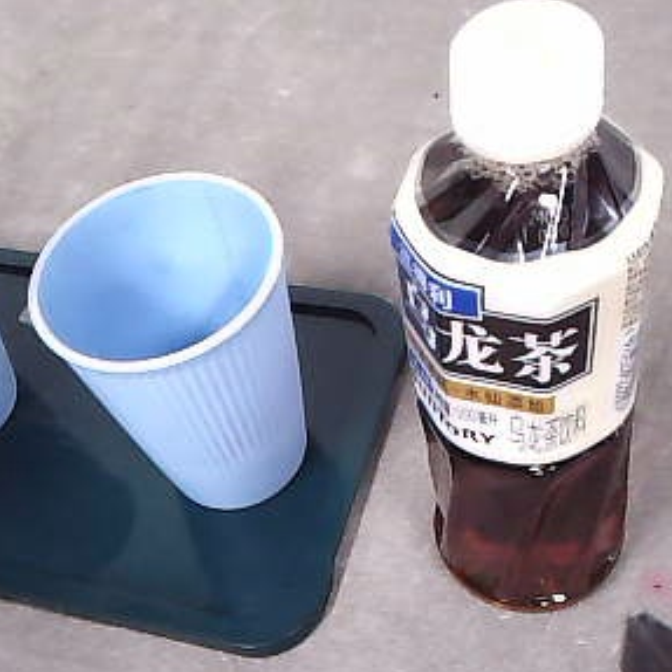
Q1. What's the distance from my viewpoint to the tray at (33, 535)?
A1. approximately 41.0 centimeters

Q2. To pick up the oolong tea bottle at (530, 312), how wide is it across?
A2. approximately 5.6 centimeters

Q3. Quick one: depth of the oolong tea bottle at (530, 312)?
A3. approximately 23.1 centimeters

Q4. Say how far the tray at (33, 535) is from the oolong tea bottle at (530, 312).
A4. approximately 24.6 centimeters

